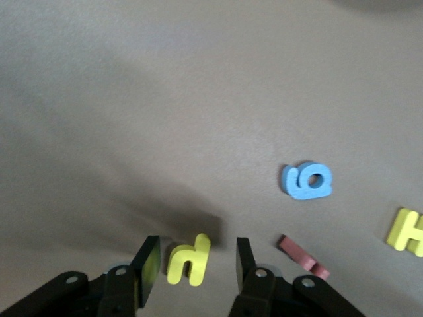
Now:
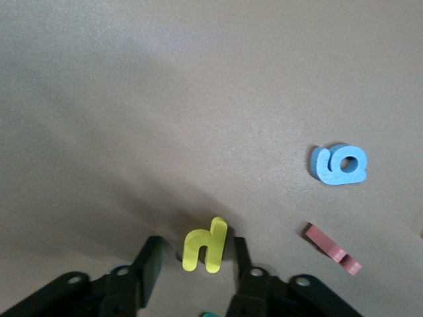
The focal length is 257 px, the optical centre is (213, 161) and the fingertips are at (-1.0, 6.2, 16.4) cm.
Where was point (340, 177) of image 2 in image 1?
[308, 192]
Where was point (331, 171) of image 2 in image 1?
[300, 187]
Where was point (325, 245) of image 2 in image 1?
[297, 255]
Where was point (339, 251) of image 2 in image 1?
[309, 260]
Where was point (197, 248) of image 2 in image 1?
[182, 263]
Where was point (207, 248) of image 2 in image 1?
[191, 263]
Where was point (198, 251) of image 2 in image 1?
[183, 266]
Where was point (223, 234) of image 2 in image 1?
[207, 249]
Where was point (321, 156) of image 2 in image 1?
[290, 175]
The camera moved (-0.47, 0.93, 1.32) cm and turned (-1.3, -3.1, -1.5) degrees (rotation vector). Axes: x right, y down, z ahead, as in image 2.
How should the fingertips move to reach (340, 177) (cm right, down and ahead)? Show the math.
In image 1: (308, 192)
Lens distortion: small
Corrected for the turn = (308, 192) rotated by (1.3, 3.1, 1.5) degrees = (323, 189)
Shift in x = 323 - 340 = -17 px
Pixels from centre = 323 - 213 = 110 px
Depth = (focal length * move right - pixels from centre * move ahead) / shift = (257 * (-0.47) - 110 * 1.32) / (-17) = (-120.79 - 145.2) / (-17) = -265.99 / (-17) = 15.6 cm
Right of the camera = (x - centre x) * depth / focal length = (340 - 213) * 15.6 / 257 = 7.7 cm
Down from the camera = (y - centre y) * depth / focal length = (177 - 161) * 15.6 / 257 = 1.0 cm
Offset = (right, down, depth) - fingertips = (7.7, 1.0, 15.6) - (-1.0, 6.2, 16.4) = (8.7, -5.2, -0.8) cm
Between the fingers? no
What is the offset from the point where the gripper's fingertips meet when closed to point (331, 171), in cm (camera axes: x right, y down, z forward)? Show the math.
In image 1: (300, 187)
Lens distortion: small
Corrected for the turn = (300, 187) rotated by (1.3, 3.1, 1.5) degrees = (315, 184)
Shift in x = 315 - 331 = -16 px
Pixels from centre = 315 - 213 = 102 px
Depth = (focal length * move right - pixels from centre * move ahead) / shift = (257 * (-0.47) - 102 * 1.32) / (-16) = (-120.79 - 134.64) / (-16) = -255.43 / (-16) = 16.0 cm
Right of the camera = (x - centre x) * depth / focal length = (331 - 213) * 16.0 / 257 = 7.3 cm
Down from the camera = (y - centre y) * depth / focal length = (171 - 161) * 16.0 / 257 = 0.6 cm
Offset = (right, down, depth) - fingertips = (7.3, 0.6, 16.0) - (-1.0, 6.2, 16.4) = (8.3, -5.6, -0.4) cm
Between the fingers? no
